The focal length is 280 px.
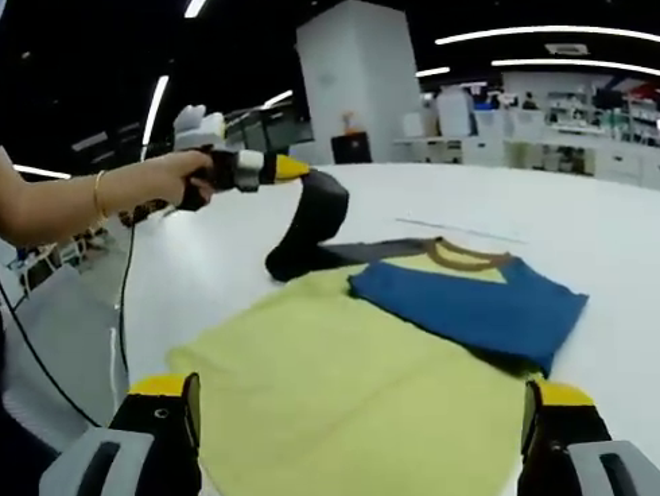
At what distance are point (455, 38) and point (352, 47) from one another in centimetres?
290.2

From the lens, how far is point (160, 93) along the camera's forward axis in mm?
3644

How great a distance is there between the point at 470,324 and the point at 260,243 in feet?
1.636

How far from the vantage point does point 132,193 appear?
0.894ft

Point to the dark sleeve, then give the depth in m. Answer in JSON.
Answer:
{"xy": [310, 225], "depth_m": 0.413}

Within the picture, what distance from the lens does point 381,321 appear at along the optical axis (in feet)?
1.016

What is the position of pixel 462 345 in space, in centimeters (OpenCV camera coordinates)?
(12.6, 9.5, 24.3)

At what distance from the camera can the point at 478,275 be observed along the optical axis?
0.339m

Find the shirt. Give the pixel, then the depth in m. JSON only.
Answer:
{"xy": [367, 374], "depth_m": 0.246}

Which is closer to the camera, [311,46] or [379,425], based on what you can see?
[379,425]

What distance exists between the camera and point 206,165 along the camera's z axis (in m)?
0.315

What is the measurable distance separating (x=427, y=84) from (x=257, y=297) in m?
6.555

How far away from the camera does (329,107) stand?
305.6cm

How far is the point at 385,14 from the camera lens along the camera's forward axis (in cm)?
257.3

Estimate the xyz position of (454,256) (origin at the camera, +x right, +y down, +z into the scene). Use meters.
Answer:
(0.185, 0.013, 0.398)

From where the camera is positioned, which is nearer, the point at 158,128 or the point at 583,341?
the point at 583,341

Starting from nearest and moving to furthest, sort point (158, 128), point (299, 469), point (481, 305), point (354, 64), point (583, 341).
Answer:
point (299, 469) → point (583, 341) → point (481, 305) → point (354, 64) → point (158, 128)

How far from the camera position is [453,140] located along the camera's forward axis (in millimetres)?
2237

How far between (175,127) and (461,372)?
0.431 m
